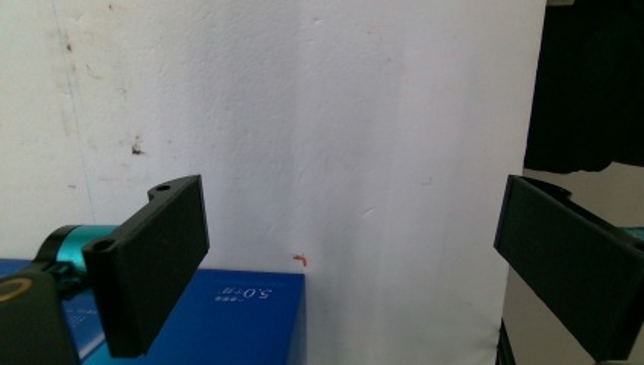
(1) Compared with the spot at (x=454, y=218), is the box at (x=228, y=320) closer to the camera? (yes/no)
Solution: Yes.
